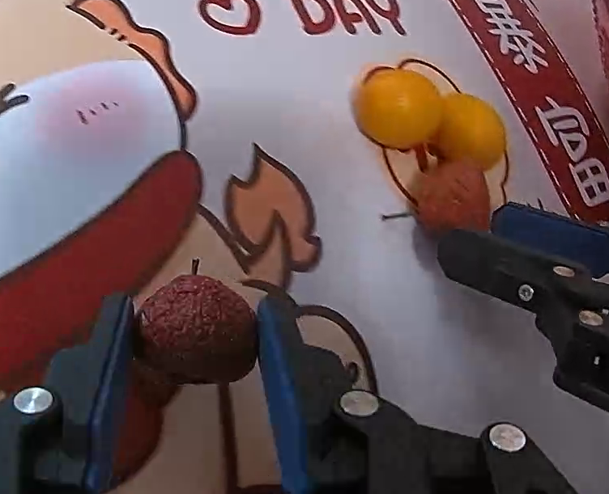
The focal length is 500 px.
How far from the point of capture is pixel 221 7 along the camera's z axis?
0.203 m

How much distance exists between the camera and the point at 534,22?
312 millimetres

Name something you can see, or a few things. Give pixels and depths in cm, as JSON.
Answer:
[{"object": "dark red lychee", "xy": [195, 326], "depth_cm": 11.4}]

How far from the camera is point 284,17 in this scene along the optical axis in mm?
215

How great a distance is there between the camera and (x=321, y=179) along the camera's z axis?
0.625ft

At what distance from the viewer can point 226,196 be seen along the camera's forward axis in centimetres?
17.3

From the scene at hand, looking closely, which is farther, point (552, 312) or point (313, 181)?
point (313, 181)

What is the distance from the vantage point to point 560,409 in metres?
0.203

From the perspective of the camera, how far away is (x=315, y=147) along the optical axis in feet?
0.638

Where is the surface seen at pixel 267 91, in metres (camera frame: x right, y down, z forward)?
(-0.014, -0.063, 0.195)

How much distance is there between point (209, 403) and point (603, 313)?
11.7 cm

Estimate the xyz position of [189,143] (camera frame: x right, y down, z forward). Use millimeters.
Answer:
(-41, -37, 174)

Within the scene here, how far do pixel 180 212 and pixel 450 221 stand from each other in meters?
0.099

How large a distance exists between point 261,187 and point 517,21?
0.806 ft

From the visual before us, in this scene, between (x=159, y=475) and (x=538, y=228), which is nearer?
(x=159, y=475)

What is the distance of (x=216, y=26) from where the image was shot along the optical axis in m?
0.198

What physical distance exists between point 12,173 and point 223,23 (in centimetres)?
11.2

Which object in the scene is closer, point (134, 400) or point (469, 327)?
point (134, 400)
